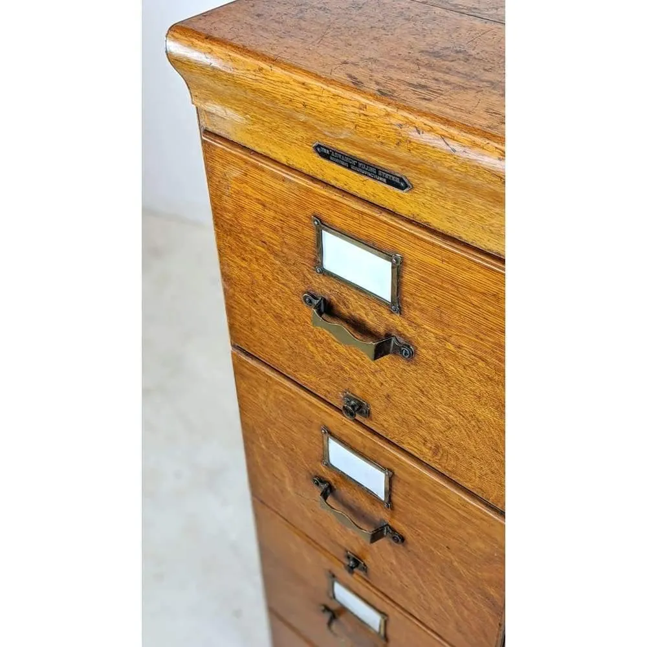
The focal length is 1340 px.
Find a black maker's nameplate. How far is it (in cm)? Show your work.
Pixel: (363, 167)
Edge pixels: (312, 147), (412, 187)
Size in pixels = √((412 - 312)² + (187 - 147)²) = 108 px
True size ≈ 9.5 cm
Depth = focal length · true size / size in pixels = 1340 · 9.5 / 108 = 117.9 cm
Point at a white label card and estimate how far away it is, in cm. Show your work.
Pixel: (356, 265)
Edge pixels: (321, 241), (392, 295)
Size in pixels = √((392 - 321)² + (295 - 241)²) = 89 px
True size ≈ 8.4 cm
Depth = focal length · true size / size in pixels = 1340 · 8.4 / 89 = 126.5 cm
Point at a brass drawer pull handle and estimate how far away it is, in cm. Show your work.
Pixel: (350, 338)
Edge pixels: (304, 303), (410, 358)
Size in pixels = √((410 - 304)² + (358 - 303)²) = 119 px
True size ≈ 11.6 cm
Depth = focal length · true size / size in pixels = 1340 · 11.6 / 119 = 130.6 cm
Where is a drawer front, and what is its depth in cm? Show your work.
Pixel: (429, 316)
Edge pixels: (204, 148), (501, 438)
Size in pixels = √((501 - 204)² + (438 - 148)²) = 415 px
True size ≈ 40.8 cm
Depth = focal length · true size / size in pixels = 1340 · 40.8 / 415 = 131.7 cm
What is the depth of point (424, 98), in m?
1.112
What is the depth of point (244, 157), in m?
1.301
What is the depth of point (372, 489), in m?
1.482
